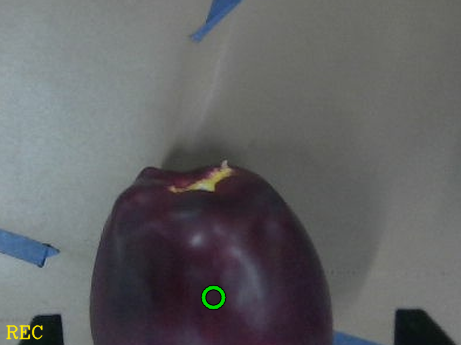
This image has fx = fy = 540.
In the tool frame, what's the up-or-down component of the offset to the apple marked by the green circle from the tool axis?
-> up 1 cm
